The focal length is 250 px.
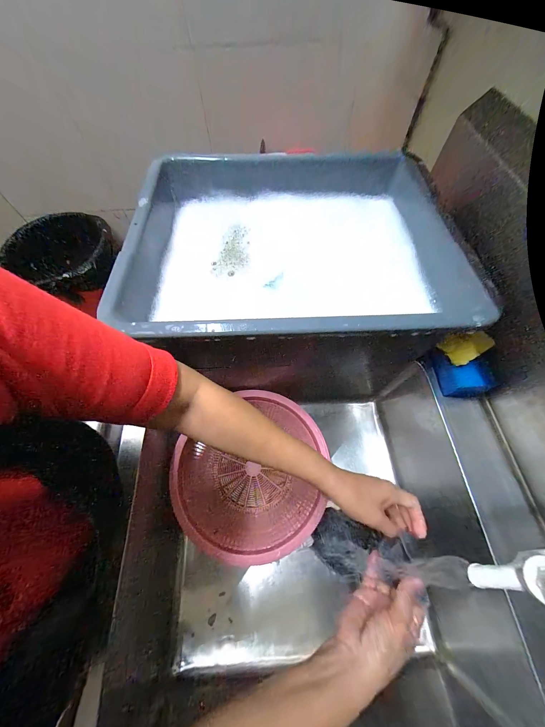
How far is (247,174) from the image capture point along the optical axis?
56.0 cm

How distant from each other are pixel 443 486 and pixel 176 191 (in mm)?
1026

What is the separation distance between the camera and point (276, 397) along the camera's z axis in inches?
22.53

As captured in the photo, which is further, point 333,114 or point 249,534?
point 333,114

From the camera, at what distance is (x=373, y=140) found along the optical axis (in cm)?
90.9

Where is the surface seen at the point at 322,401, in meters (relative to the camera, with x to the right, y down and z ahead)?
(0.136, 0.104, 0.671)

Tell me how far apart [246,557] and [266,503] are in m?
0.13

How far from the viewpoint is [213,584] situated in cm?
53.1

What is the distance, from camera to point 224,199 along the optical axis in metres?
0.56

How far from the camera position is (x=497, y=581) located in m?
0.22

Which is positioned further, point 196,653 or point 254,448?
point 196,653

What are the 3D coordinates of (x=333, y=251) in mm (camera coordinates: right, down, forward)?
(159, -294, 647)

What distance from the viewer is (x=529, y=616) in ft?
1.38

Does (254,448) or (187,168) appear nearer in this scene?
(254,448)

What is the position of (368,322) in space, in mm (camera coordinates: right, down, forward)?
(120, -51, 309)

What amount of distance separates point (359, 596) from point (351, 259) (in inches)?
27.32

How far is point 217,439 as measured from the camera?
0.29 meters

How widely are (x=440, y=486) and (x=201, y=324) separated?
0.81 metres

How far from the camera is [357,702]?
0.799 ft

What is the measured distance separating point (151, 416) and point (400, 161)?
67.1 cm

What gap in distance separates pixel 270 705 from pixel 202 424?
27.2cm

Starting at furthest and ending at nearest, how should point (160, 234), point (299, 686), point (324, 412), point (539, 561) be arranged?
point (324, 412), point (160, 234), point (299, 686), point (539, 561)

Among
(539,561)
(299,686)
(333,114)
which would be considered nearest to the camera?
(539,561)
